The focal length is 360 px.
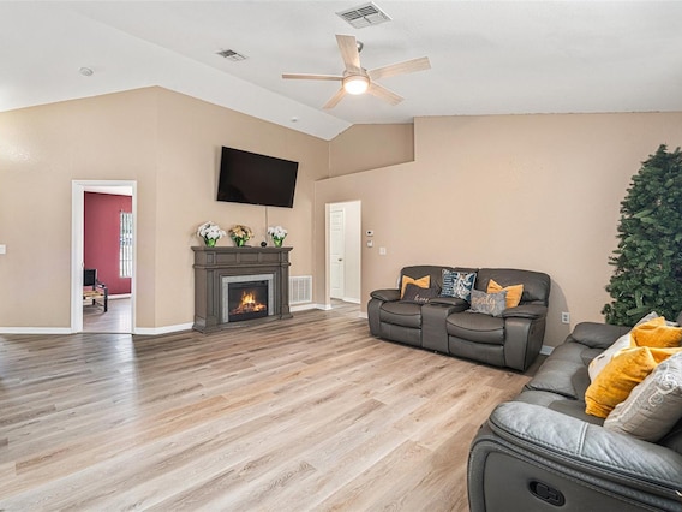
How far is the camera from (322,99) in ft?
17.5

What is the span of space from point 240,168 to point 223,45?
6.81ft

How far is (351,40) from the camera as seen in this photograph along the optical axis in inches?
108

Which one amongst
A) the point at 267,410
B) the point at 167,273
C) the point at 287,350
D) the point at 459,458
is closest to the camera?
the point at 459,458

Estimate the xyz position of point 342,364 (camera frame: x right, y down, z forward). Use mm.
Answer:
(17, 1154, 3805)

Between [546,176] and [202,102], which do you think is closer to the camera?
[546,176]

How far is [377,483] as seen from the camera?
193 centimetres

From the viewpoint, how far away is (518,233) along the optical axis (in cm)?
453

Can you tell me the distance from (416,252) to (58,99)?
214 inches

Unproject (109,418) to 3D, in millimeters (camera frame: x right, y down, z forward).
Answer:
(-1693, 1191, 2600)

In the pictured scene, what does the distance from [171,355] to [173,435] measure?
189 centimetres

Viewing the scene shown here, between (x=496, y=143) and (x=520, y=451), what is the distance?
4271mm

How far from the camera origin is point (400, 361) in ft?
13.0

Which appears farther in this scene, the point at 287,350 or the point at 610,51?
the point at 287,350

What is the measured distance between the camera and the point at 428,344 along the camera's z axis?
424 centimetres

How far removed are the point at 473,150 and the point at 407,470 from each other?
4138 millimetres

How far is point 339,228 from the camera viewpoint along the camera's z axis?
8391 mm

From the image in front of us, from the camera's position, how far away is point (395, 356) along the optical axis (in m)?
4.13

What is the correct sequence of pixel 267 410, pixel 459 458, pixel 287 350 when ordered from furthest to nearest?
pixel 287 350, pixel 267 410, pixel 459 458

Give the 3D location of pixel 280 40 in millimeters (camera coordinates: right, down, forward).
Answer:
(-605, -2144, 3559)

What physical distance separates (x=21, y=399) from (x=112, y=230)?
6316 mm

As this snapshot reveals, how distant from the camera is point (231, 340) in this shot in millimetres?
4699

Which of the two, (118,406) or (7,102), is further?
(7,102)
